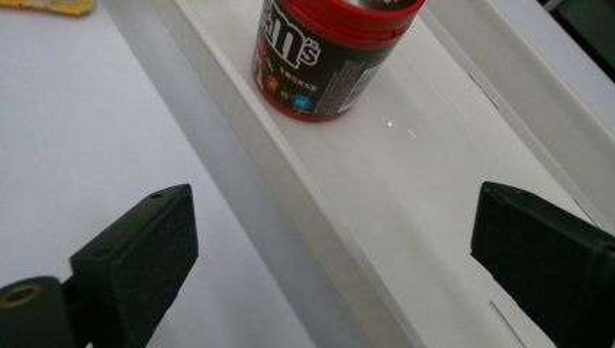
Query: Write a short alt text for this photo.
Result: A robot gripper's view of a brown and red M&M's container in a white tray.
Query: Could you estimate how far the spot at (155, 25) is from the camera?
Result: Approximately 6.8 inches
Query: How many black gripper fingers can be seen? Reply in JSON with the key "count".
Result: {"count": 2}
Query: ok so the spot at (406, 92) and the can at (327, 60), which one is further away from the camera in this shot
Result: The spot at (406, 92)
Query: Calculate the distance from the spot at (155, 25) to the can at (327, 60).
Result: Approximately 4.2 inches
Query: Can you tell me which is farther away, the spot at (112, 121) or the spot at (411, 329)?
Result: The spot at (112, 121)
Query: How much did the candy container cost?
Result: The photo doesn't show what the container cost, so I can't tell.
